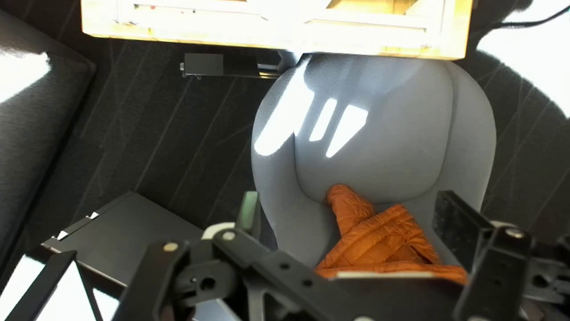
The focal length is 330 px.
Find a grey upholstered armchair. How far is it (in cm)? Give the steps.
Position in the image: (378, 134)
Edges: (251, 160), (493, 160)
Size in pixels = 493 - 251 = 242 px
Actual size ≈ 72.6 cm
Depth = focal length * actual size / size in pixels = 330 * 72.6 / 242 = 99.0 cm
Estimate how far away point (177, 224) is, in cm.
124.7
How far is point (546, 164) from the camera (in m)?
1.435
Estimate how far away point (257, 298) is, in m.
0.096
